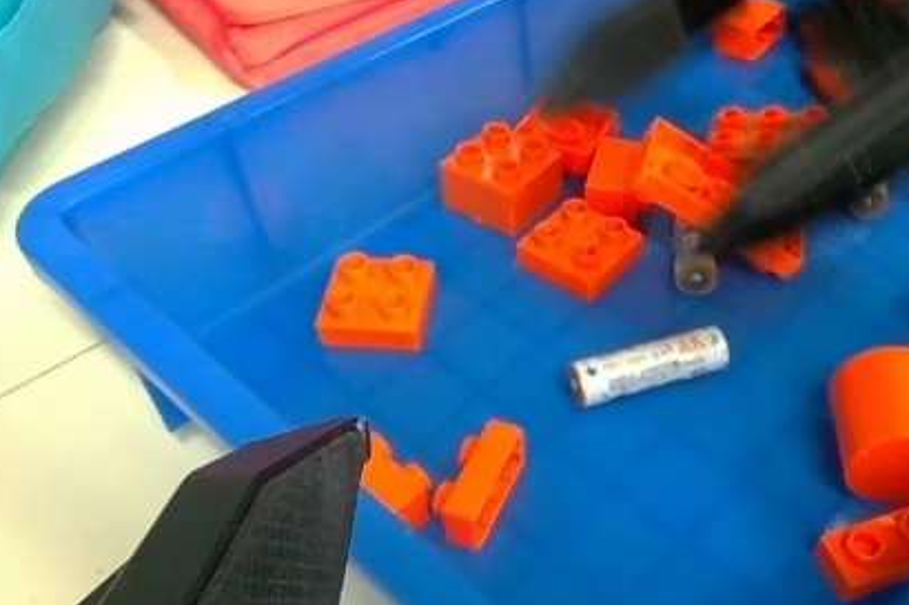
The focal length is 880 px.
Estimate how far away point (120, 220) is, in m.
0.229
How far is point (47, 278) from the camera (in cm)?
20.4
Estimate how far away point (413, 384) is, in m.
0.257
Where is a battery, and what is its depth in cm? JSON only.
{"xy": [688, 355], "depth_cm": 25.2}
